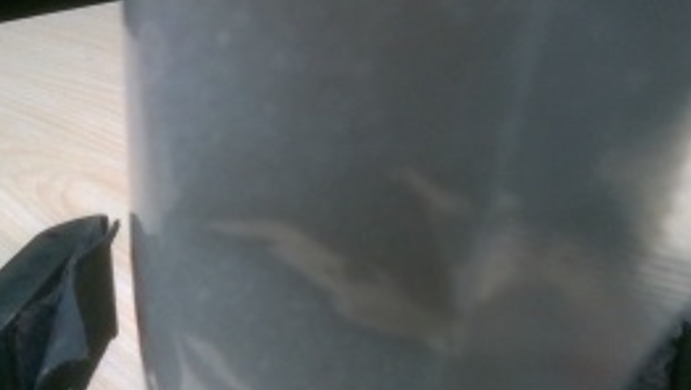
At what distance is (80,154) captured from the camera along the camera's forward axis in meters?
0.308

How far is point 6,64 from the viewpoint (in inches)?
17.60

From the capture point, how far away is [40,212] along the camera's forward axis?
252mm

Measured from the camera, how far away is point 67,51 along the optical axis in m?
0.479

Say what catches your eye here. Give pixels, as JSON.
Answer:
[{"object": "bag", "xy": [391, 222]}]

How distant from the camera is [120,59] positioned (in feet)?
1.513

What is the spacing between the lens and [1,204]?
10.13 inches
